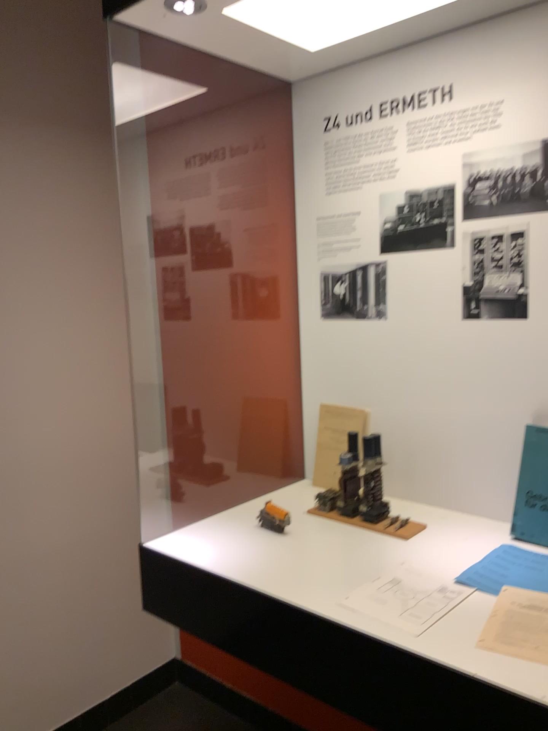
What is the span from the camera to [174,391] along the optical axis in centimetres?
215

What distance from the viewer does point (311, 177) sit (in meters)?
1.64

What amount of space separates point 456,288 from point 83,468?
51.4 inches

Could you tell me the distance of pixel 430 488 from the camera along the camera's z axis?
148 centimetres

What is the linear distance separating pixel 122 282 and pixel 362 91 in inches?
40.2

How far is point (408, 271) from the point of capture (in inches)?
57.8

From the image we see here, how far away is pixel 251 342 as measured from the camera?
1.89 metres

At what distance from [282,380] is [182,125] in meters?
0.90

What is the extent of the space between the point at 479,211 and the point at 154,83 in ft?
4.12

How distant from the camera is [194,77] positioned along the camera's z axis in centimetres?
192

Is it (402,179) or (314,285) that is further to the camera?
(314,285)

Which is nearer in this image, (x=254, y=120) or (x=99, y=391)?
(x=254, y=120)

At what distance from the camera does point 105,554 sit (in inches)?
81.5

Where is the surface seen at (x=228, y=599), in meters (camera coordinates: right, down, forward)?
(-0.08, 0.45, 1.14)

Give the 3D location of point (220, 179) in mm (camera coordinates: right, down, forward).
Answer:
(-164, -549, 1895)

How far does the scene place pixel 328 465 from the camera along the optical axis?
1638 mm

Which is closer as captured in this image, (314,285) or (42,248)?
(314,285)

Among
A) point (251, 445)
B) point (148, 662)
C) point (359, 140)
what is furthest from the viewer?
point (148, 662)

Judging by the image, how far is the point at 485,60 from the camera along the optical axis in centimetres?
129

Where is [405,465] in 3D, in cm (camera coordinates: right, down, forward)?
(33, 27, 152)

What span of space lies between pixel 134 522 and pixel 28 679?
56 centimetres

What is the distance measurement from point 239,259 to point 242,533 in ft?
2.82

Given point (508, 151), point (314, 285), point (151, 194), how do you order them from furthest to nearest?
point (151, 194) > point (314, 285) > point (508, 151)
